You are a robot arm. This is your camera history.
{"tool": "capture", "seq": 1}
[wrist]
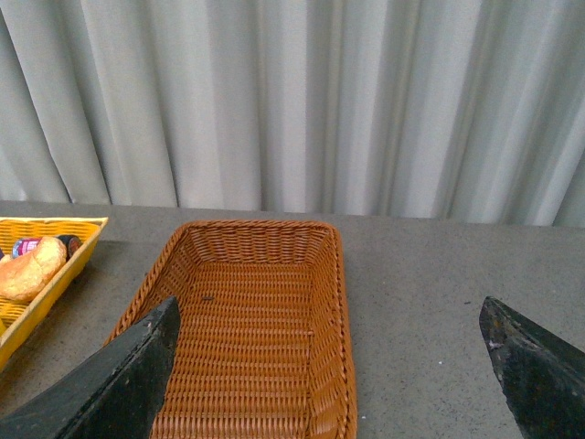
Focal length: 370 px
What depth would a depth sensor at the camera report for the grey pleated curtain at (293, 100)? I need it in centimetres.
62.5
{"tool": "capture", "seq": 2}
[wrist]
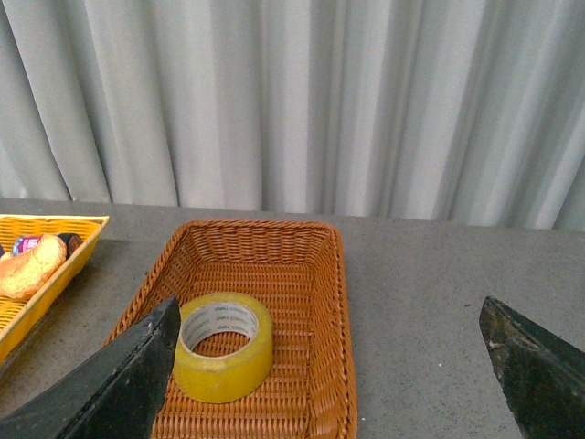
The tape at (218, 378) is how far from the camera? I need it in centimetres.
33.8
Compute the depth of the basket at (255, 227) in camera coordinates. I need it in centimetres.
55.5
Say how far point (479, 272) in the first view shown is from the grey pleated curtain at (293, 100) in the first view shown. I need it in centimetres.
41.2
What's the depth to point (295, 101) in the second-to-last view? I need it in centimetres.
62.4
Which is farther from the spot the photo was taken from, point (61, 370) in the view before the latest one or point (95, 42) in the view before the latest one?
point (95, 42) in the view before the latest one
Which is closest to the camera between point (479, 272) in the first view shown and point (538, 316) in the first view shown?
point (538, 316) in the first view shown
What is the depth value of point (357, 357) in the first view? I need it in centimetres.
42.3
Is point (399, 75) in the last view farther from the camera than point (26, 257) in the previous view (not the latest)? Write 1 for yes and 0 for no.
1
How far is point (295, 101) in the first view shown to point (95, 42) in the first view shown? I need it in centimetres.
32.9
